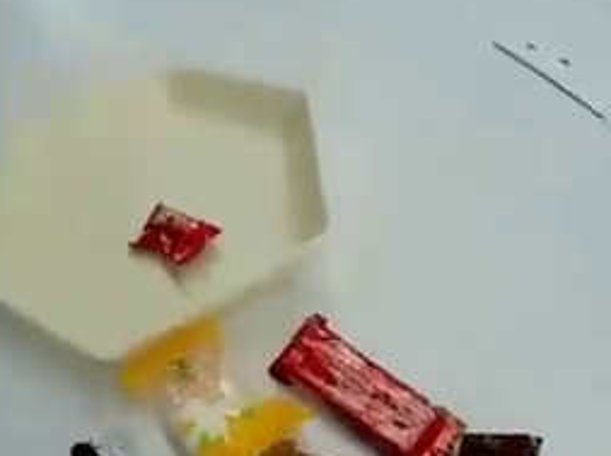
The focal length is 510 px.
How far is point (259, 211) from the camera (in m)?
0.280
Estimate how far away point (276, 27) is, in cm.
42.0
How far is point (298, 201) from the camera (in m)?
0.275
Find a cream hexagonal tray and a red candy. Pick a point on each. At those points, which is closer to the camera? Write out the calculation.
Cream hexagonal tray: at (211, 145), depth ≈ 31.6 cm
Red candy: at (375, 404), depth ≈ 20.1 cm
Depths: 20.1 < 31.6
Answer: red candy
